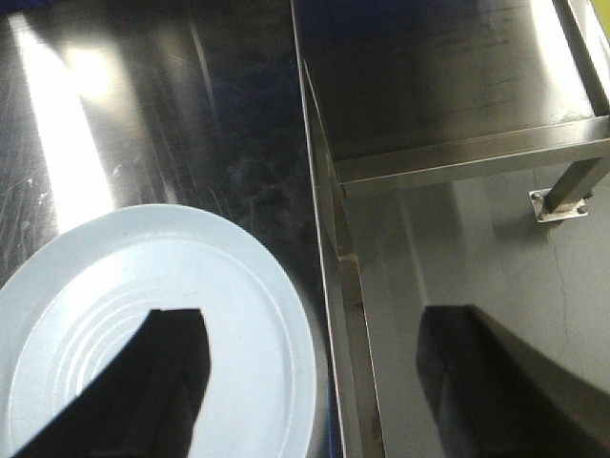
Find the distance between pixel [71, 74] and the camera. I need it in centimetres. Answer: 33.9 centimetres
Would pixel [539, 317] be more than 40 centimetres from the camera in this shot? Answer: yes
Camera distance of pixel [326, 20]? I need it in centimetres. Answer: 88.7 centimetres
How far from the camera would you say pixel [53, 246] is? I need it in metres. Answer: 0.259 metres
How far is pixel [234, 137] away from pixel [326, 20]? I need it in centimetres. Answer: 67.6 centimetres
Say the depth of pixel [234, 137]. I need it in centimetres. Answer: 29.3 centimetres
